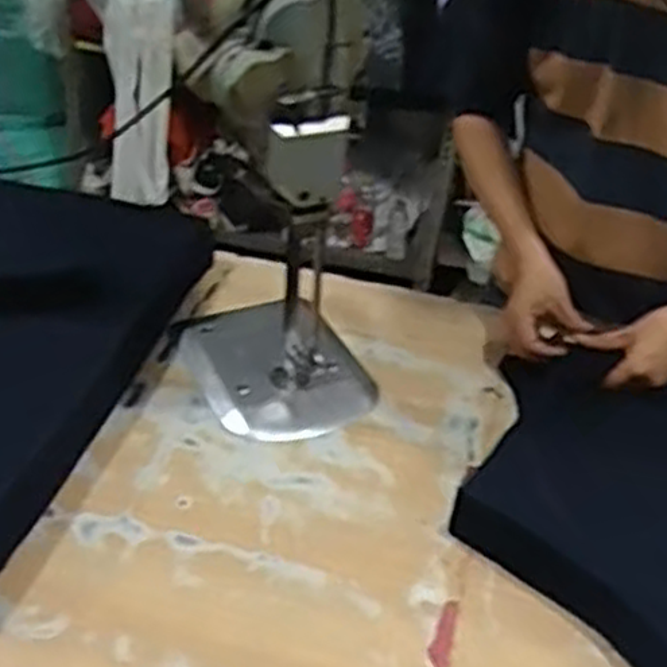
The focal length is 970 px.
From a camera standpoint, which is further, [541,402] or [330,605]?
[541,402]

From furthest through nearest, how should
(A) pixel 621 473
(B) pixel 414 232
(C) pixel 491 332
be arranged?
(B) pixel 414 232, (C) pixel 491 332, (A) pixel 621 473

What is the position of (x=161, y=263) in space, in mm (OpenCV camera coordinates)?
(-214, -87, 1193)

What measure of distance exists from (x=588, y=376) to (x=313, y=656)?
1.519ft

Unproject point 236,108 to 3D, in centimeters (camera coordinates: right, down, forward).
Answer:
(-9.5, -22.0, 93.5)

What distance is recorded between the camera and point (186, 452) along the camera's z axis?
1031 millimetres

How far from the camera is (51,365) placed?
39.26 inches

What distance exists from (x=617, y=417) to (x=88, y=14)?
5.835ft

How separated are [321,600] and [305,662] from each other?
67mm

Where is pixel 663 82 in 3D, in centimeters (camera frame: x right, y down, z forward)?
(37.9, -28.8, 110.5)

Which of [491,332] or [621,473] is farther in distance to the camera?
[491,332]

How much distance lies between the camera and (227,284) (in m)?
1.27

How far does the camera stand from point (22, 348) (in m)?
0.99

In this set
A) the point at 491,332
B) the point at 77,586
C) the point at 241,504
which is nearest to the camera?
the point at 77,586

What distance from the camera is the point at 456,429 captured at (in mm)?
1096

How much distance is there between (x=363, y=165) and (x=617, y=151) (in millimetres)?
1242

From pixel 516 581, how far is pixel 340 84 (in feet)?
1.64

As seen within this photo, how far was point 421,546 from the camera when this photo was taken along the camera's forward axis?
37.51 inches

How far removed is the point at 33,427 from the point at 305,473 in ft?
0.92

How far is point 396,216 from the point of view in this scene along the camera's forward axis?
2403 millimetres

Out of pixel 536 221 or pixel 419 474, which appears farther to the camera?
pixel 536 221

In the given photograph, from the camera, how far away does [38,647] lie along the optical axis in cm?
82.3

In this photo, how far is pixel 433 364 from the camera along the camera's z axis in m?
1.19
